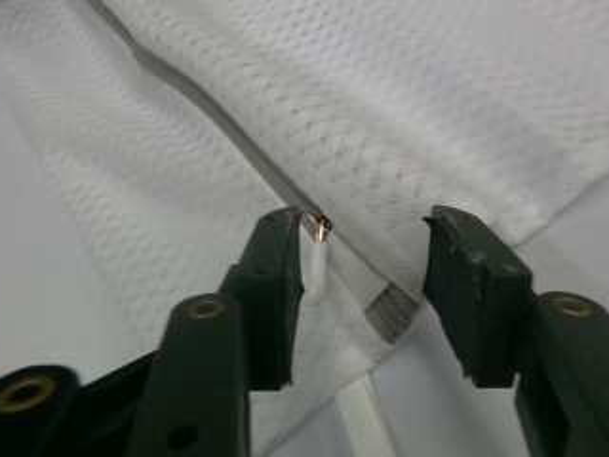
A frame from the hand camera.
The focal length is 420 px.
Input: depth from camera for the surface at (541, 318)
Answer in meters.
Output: 0.064
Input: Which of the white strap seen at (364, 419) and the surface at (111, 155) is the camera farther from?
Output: surface at (111, 155)
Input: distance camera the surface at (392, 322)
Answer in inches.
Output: 4.6
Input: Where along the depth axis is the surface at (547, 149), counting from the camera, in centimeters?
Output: 13.7
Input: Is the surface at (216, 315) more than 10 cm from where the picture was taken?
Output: Nope
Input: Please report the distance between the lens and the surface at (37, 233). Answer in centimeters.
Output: 18.7
